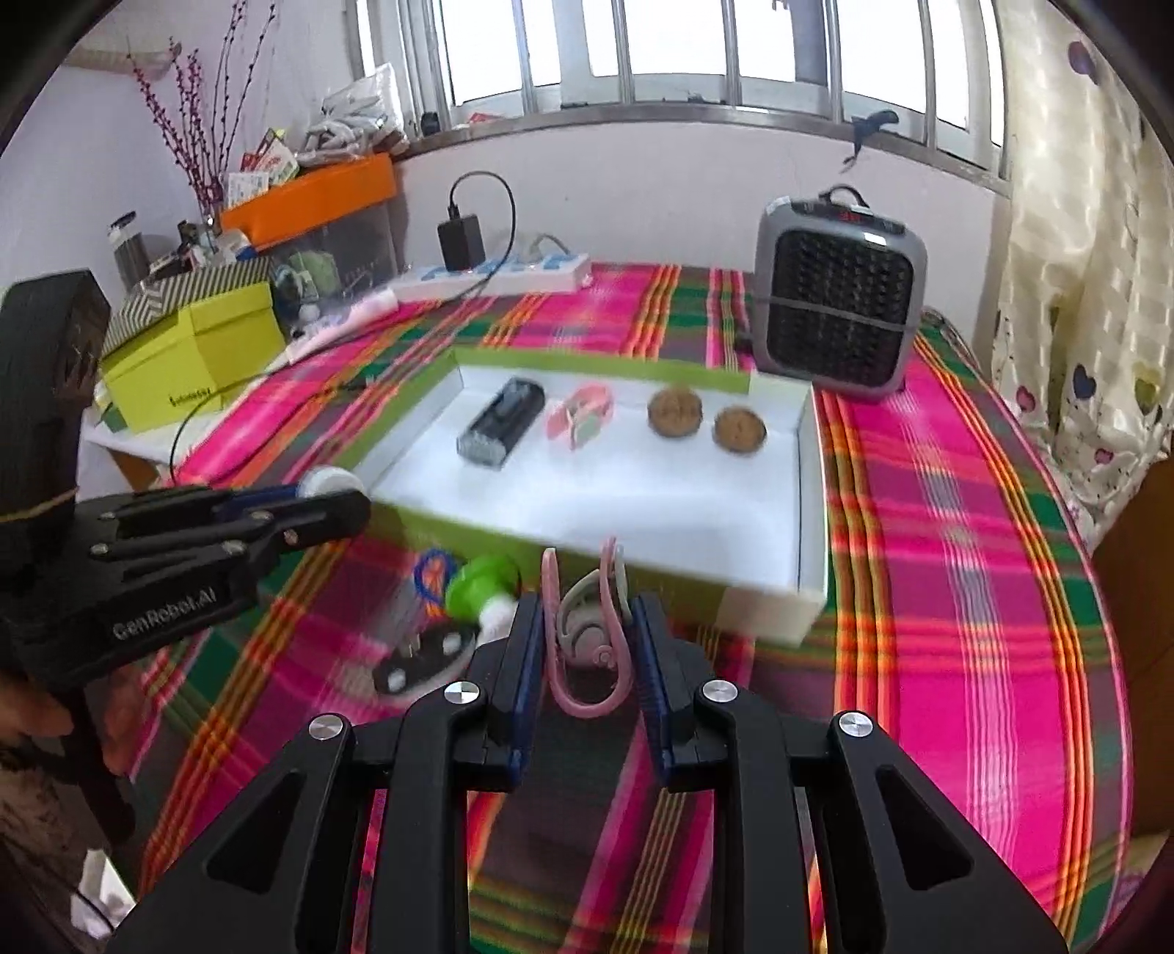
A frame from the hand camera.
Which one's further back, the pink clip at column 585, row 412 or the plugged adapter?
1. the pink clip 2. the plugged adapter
2
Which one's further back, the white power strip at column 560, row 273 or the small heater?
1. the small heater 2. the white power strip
2
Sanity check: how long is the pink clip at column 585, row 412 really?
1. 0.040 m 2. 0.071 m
1
